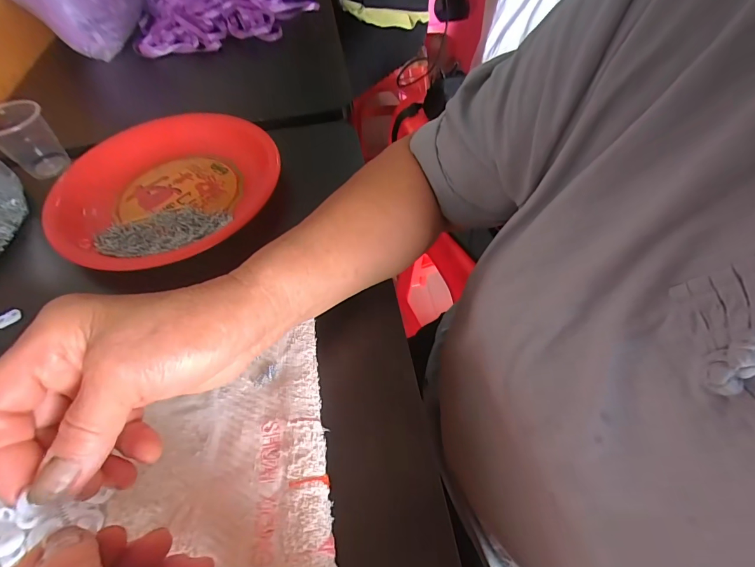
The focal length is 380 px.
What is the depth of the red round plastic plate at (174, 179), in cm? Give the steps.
Opposite edges: (45, 237), (274, 141)
Real size ≈ 26.8 cm
Size in pixels = √((274 - 45)² + (237 - 141)²) = 248 px
Depth = focal length · real size / size in pixels = 380 · 26.8 / 248 = 41.1 cm
